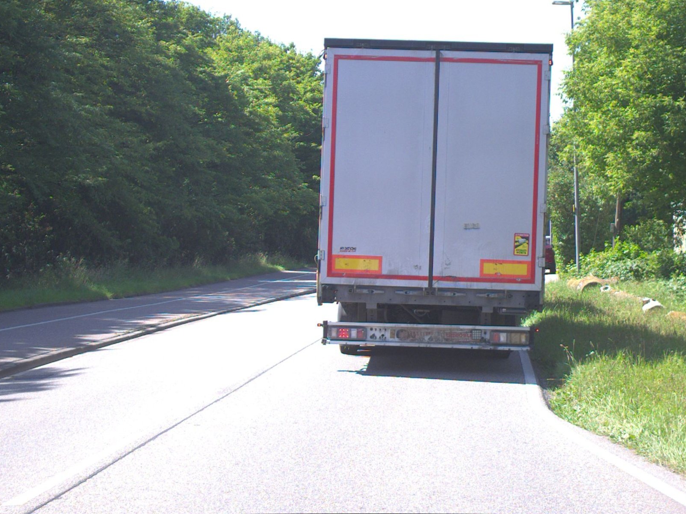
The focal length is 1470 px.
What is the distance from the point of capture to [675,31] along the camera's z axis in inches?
1361

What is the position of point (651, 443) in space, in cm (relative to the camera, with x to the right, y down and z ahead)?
(227, 136, 1076)

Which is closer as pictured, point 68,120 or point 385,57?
point 385,57

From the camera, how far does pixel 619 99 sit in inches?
1364

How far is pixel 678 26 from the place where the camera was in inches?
1359

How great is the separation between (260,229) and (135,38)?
28036 millimetres

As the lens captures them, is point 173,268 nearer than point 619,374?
No

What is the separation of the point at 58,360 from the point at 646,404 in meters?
10.2

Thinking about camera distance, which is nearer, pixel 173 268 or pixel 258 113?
pixel 173 268

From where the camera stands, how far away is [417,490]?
8951 millimetres

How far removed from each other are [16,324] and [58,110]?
14.3 metres

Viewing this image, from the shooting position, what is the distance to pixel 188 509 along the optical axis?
27.5 ft

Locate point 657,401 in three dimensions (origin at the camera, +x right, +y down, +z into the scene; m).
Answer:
(2.81, 1.28, 13.10)

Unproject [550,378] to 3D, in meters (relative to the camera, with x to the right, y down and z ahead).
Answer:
(2.38, 1.39, 16.83)

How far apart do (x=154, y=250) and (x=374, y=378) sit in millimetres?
41244

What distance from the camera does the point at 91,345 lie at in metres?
22.1

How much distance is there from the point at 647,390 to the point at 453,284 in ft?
9.18

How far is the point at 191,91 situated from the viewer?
5681 cm

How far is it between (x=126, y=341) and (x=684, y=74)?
1648cm

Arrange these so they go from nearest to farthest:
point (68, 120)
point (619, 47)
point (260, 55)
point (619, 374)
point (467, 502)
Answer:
1. point (467, 502)
2. point (619, 374)
3. point (619, 47)
4. point (68, 120)
5. point (260, 55)

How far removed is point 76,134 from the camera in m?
41.2

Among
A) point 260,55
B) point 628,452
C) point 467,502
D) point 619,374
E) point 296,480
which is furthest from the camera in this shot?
point 260,55

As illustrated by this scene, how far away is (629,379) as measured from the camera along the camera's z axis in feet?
44.8
